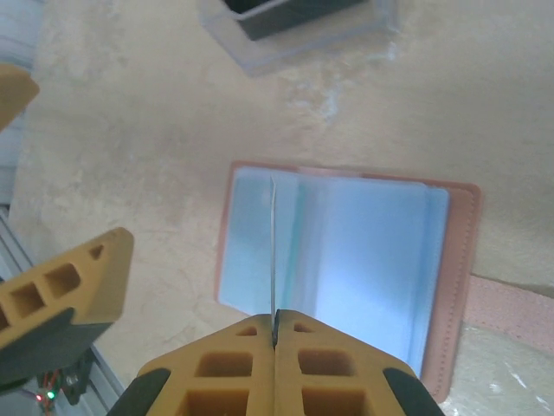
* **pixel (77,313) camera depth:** 5 in
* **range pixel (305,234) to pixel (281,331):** 5 in
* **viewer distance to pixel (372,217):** 7 in
